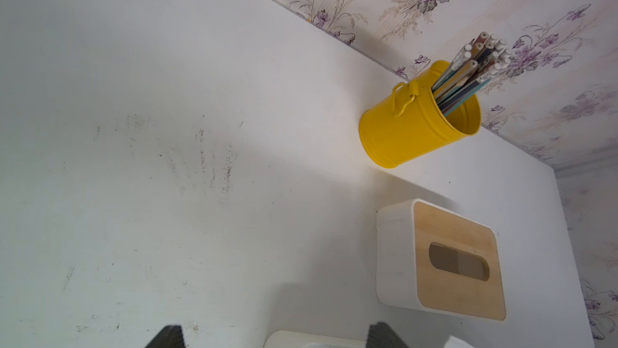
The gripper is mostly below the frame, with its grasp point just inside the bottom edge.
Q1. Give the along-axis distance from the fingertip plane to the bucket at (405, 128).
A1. 267 mm from the fingertips.

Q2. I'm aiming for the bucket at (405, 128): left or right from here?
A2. Right, as far as I can tell.

